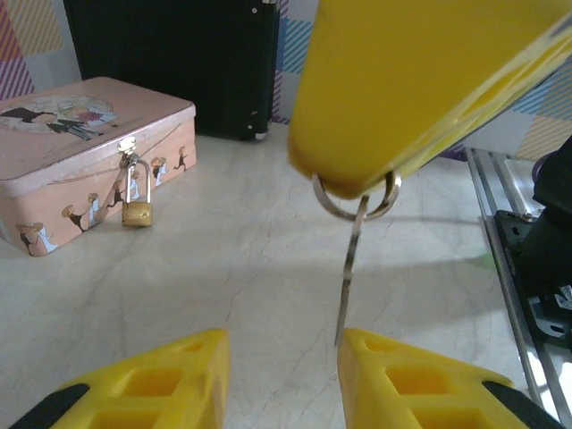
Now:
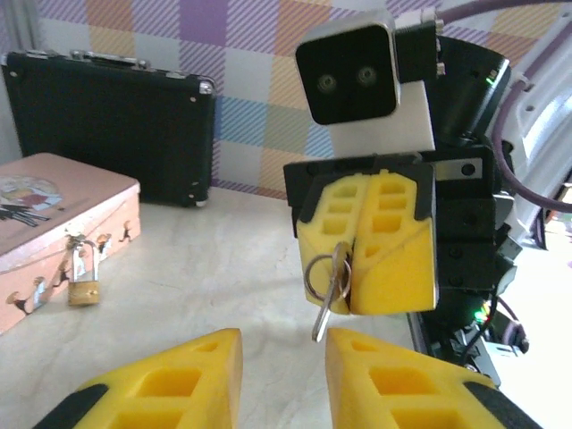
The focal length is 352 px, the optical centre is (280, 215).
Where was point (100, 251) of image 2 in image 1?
[155, 176]
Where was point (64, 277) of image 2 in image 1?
[119, 198]
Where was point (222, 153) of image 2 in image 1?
[284, 87]
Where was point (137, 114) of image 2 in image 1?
[194, 32]
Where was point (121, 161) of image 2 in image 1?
[178, 87]
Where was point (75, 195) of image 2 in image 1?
[130, 114]
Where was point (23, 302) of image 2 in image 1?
[79, 218]
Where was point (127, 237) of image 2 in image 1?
[182, 164]
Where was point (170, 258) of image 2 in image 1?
[226, 188]
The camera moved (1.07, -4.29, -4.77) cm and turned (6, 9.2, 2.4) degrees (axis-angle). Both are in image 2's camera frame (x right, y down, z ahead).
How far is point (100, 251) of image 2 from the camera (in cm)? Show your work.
In image 1: (155, 176)
Lens distortion: small
With the camera's turn undone = (155, 176) rotated by (-6, -9.2, -2.4) degrees = (87, 218)
Shift in y = 218 - 251 = -33 px
Pixels from centre = 218 - 215 = 3 px
Depth = (focal length * move down - pixels from centre * move ahead) / shift = (352 * (-4.29) - 3 * (-4.77)) / (-33) = (-1510.08 - (-14.31)) / (-33) = -1495.77 / (-33) = 45.3 cm
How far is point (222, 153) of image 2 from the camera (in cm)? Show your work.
In image 1: (284, 87)
Lens distortion: small
With the camera's turn undone = (284, 87) rotated by (-6, -9.2, -2.4) degrees = (223, 127)
Shift in y = 127 - 153 = -26 px
Pixels from centre = 127 - 215 = -88 px
Depth = (focal length * move down - pixels from centre * move ahead) / shift = (352 * (-4.29) - (-88) * (-4.77)) / (-26) = (-1510.08 - 419.76) / (-26) = -1929.84 / (-26) = 74.2 cm
